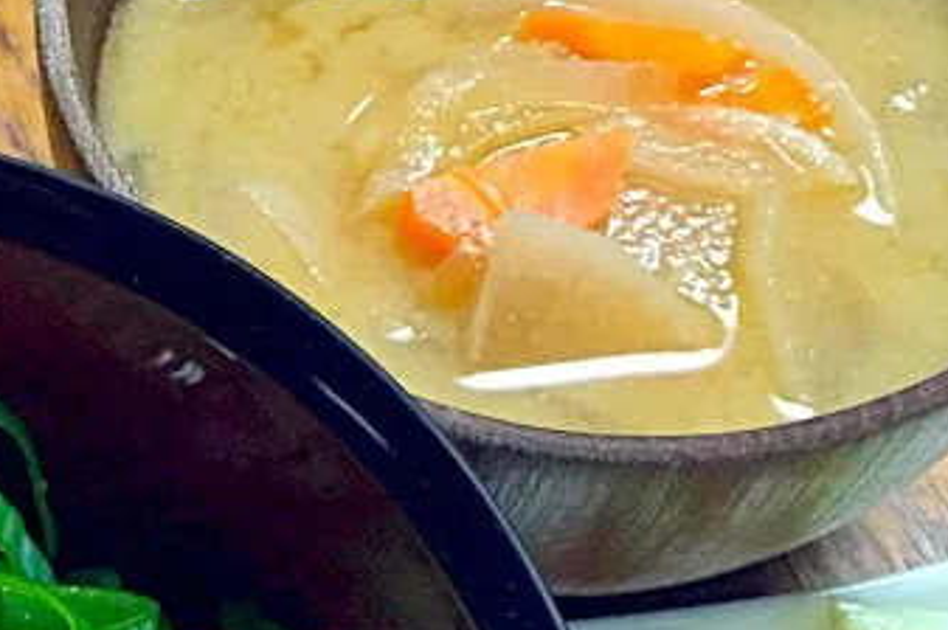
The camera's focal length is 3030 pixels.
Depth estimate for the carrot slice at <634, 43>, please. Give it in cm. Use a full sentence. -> The carrot slice at <634, 43> has a depth from the camera of 36.4 cm.
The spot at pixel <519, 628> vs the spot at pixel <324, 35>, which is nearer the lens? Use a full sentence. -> Looking at the spot at pixel <519, 628> and the spot at pixel <324, 35>, the camera sits closer to the spot at pixel <519, 628>.
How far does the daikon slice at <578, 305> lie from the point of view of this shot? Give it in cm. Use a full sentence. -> Measured from the camera, the daikon slice at <578, 305> is 34.2 cm away.
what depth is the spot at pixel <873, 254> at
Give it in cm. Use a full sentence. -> From where the picture was taken, the spot at pixel <873, 254> is about 35.2 cm away.
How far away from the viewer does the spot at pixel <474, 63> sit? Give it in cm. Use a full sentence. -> The camera sees the spot at pixel <474, 63> at a depth of 36.2 cm.
